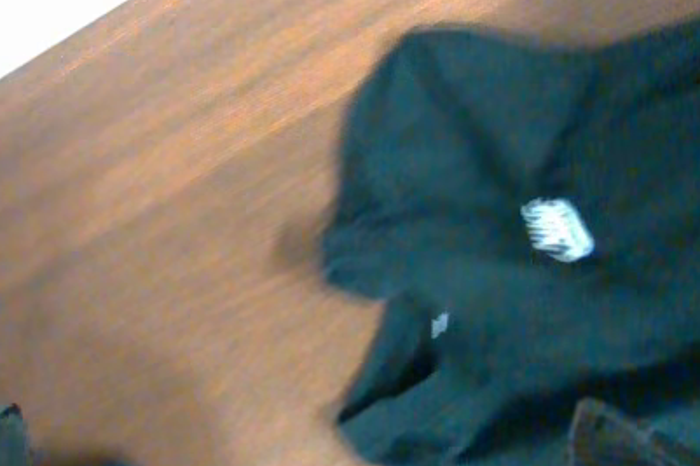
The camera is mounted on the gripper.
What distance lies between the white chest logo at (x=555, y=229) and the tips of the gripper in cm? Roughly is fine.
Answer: 26cm
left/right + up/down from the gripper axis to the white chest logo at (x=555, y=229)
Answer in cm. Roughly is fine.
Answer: right: 14cm, down: 6cm
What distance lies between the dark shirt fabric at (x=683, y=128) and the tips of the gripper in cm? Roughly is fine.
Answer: 31cm
